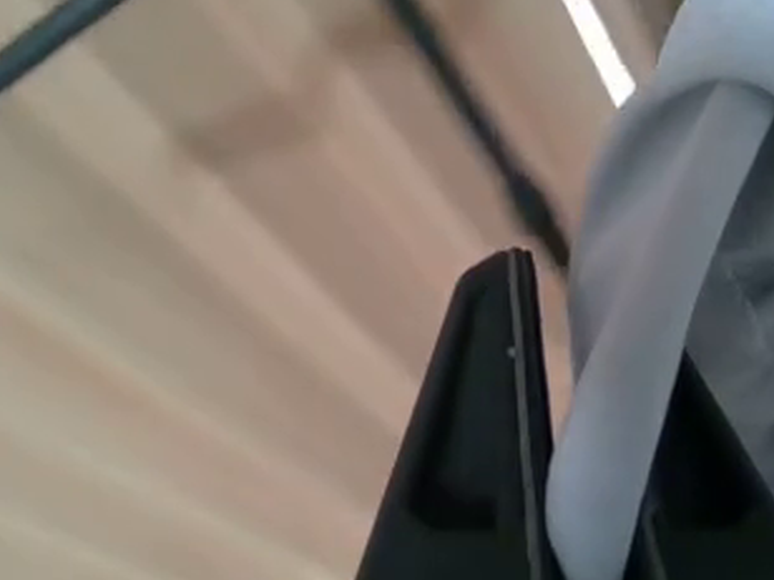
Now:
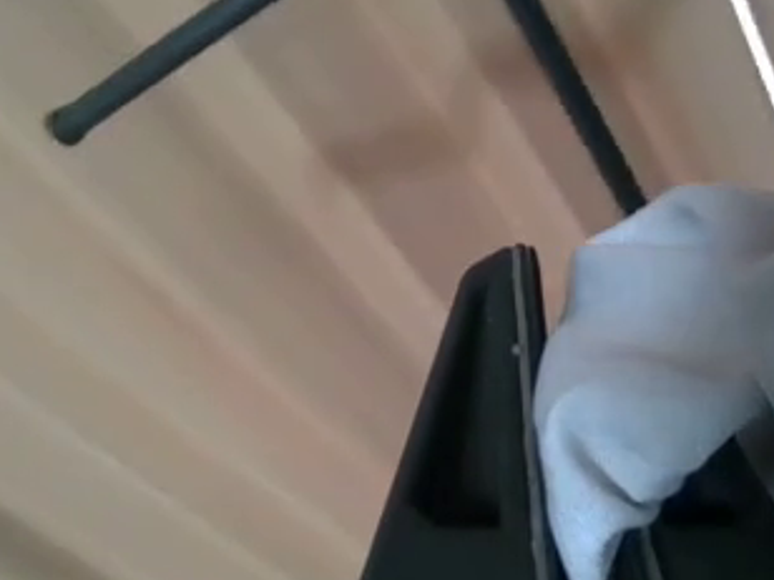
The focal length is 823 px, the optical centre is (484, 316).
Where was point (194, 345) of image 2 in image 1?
[53, 354]
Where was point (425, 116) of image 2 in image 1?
[276, 96]
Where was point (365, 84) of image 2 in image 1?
[212, 68]
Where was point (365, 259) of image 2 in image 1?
[227, 245]
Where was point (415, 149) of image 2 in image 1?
[269, 129]
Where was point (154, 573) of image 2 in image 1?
out of view
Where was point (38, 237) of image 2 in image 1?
out of view
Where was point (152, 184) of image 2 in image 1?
out of view
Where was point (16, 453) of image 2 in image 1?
out of view
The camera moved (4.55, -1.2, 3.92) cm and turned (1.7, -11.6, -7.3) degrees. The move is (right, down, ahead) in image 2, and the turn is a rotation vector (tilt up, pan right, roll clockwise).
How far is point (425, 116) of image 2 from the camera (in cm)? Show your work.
In image 1: (276, 96)
Lens distortion: small
With the camera's turn undone = (276, 96) rotated by (-1.7, 11.6, 7.3) degrees = (474, 114)
Shift in x = 474 − 425 = 49 px
Pixels from centre = 474 − 484 = -10 px
Depth = (focal length × move right − pixels from centre × move ahead) ÷ shift = (823 × 4.55 − (-10) × 3.92) ÷ 49 = (3744.65 − (-39.2)) ÷ 49 = 3783.85 ÷ 49 = 77.2 cm
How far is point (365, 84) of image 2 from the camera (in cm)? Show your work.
In image 1: (212, 68)
Lens distortion: small
With the camera's turn undone = (212, 68) rotated by (-1.7, 11.6, 7.3) degrees = (419, 83)
Shift in x = 419 − 365 = 54 px
Pixels from centre = 419 − 484 = -65 px
Depth = (focal length × move right − pixels from centre × move ahead) ÷ shift = (823 × 4.55 − (-65) × 3.92) ÷ 54 = (3744.65 − (-254.8)) ÷ 54 = 3999.45 ÷ 54 = 74.1 cm
